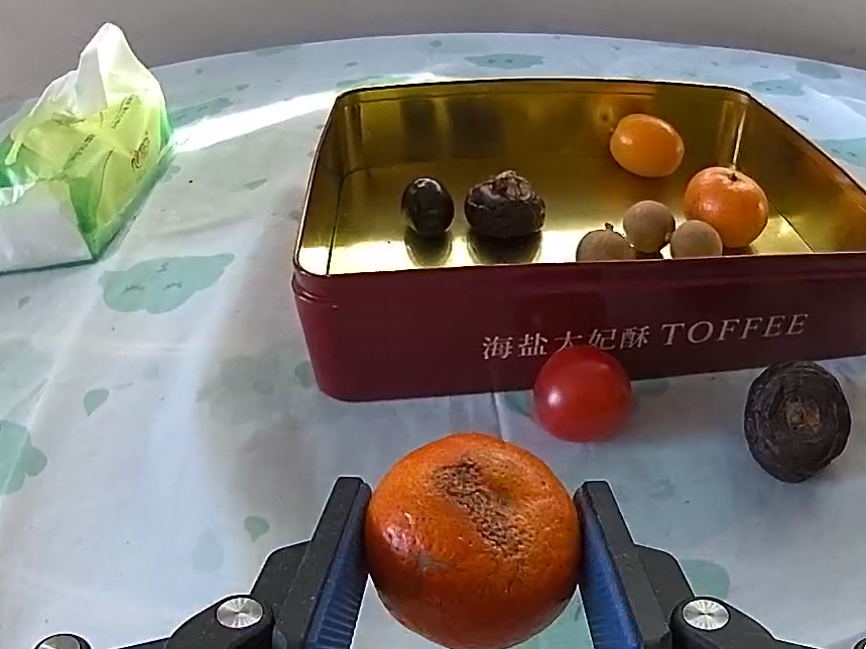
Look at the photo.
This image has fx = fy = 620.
> After a quarter turn clockwise, is the green tissue pack above or below the orange mandarin at (473, 538)?
Above
> If the red tomato at (581, 392) were turned to face the green tissue pack, would it be facing to the right or left in the photo?
Left
> Of right or left, which half of the picture contains the red tomato at (581, 392)?
Right
> Sorting the green tissue pack and the orange mandarin at (473, 538) by pixel row counted from the top, largest first, which ends up first in the list: the orange mandarin at (473, 538) or the green tissue pack?
The orange mandarin
> Suppose the orange mandarin at (473, 538) and the green tissue pack were aligned directly in front of the lens, one behind the other. Which would hide the other, the orange mandarin at (473, 538) or the green tissue pack?
The orange mandarin
> Which of the red tomato at (581, 392) or the green tissue pack would a wiper moving upward from the image's bottom border reach sooner?
The red tomato
